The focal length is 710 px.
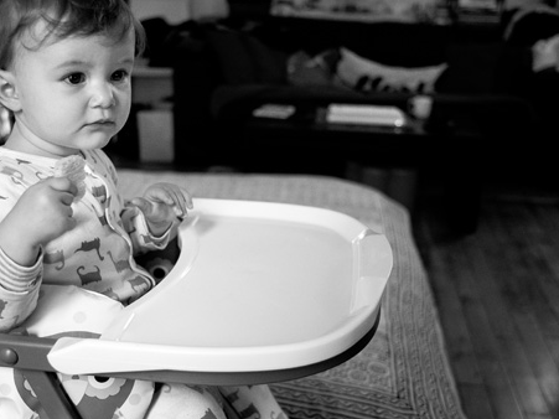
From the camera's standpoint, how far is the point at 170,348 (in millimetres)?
738

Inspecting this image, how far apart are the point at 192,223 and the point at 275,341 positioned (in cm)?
37

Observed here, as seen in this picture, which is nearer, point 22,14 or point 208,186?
point 22,14

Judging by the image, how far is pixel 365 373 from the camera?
147 cm

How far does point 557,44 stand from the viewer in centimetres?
421

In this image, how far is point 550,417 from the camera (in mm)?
1983

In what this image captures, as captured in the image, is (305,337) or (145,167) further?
(145,167)

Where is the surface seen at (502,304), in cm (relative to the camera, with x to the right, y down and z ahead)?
(83, 35, 267)

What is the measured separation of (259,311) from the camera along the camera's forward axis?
88 centimetres

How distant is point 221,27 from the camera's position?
4650 mm

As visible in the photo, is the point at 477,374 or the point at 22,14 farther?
the point at 477,374

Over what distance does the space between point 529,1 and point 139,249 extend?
201 inches

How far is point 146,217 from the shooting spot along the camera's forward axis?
3.60 ft

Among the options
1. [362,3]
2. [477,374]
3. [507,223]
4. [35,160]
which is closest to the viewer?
[35,160]

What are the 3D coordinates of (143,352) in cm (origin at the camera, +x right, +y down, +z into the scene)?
(-14, 15, 74)

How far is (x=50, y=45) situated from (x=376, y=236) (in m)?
0.53

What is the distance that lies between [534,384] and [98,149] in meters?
1.59

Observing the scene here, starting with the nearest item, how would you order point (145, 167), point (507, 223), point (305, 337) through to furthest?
1. point (305, 337)
2. point (507, 223)
3. point (145, 167)

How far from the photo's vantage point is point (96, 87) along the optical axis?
0.91 meters

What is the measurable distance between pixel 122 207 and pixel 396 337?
2.59 feet

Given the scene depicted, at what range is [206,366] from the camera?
0.74 meters

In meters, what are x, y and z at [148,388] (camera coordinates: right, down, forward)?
(-0.17, 0.23, 0.89)

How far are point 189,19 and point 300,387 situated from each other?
14.2 feet
